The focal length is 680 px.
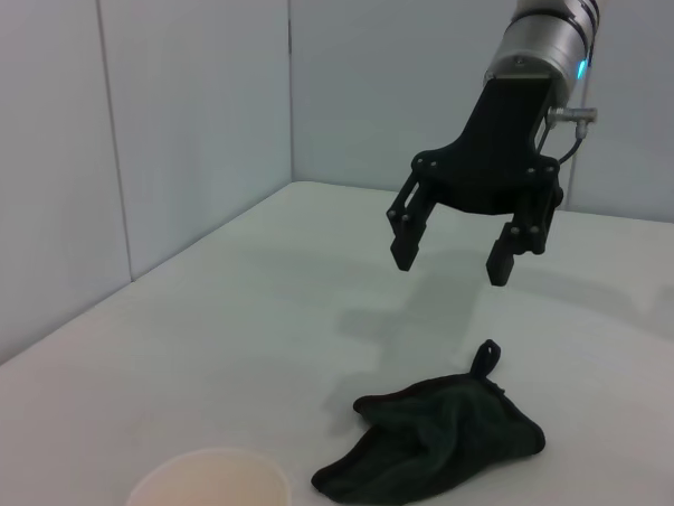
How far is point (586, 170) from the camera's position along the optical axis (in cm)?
87.4

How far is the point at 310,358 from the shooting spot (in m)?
0.56

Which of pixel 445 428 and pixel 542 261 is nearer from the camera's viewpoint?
pixel 445 428

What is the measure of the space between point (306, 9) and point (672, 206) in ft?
1.74

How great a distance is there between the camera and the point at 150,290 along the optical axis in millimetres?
674

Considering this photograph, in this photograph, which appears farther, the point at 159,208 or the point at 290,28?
the point at 290,28

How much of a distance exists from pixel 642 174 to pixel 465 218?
22.1cm

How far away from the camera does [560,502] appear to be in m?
0.42

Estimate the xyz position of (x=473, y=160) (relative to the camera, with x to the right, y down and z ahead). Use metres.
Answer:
(0.082, -0.056, 0.412)

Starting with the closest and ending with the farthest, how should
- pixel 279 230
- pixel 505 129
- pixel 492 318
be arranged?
pixel 505 129 < pixel 492 318 < pixel 279 230

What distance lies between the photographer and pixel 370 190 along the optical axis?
97.9cm

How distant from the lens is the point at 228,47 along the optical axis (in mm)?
798

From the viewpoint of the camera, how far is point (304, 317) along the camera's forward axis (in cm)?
62.7

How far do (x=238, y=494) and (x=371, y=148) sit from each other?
693 millimetres

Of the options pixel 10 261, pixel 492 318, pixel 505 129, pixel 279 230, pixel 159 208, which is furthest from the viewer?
pixel 279 230

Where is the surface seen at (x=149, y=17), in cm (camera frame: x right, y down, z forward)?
(-17.9, -22.5, 66.0)

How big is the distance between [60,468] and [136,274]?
0.941ft

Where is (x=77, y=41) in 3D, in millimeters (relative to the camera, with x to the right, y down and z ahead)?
(-217, -177, 579)

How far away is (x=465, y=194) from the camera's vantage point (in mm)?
410

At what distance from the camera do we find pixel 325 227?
0.84m

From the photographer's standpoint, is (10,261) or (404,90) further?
(404,90)

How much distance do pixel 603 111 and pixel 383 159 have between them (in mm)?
287

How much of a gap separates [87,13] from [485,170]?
15.03 inches
